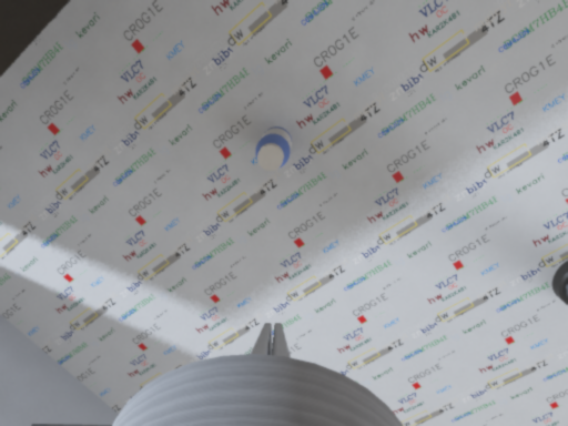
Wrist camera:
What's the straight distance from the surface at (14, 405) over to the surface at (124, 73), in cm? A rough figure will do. About 56 centimetres.
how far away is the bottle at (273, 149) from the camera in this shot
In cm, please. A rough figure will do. That's 42 centimetres.
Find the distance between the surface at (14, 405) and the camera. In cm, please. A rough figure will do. Roughly 60 centimetres from the viewpoint.
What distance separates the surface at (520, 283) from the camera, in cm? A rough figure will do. It's about 58 centimetres away.
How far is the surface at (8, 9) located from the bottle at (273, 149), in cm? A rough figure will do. About 71 centimetres apart.
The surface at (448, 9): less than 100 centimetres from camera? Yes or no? yes
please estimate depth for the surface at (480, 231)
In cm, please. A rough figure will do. Looks like 55 centimetres.
